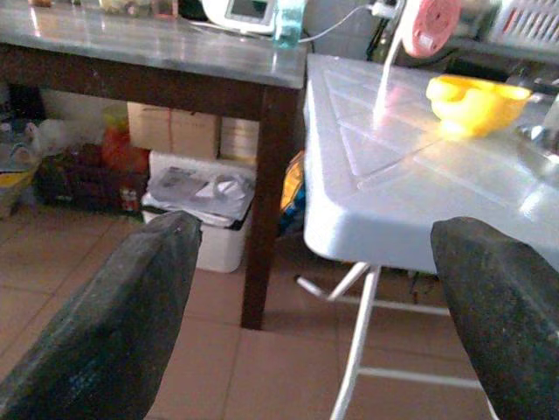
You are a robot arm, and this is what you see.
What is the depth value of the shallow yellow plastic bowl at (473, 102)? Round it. 16 in
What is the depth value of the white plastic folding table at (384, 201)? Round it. 10 in
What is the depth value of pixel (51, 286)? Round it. 41 in
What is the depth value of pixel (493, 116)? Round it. 16 in
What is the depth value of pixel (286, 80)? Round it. 24 in
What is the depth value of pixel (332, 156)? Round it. 13 in
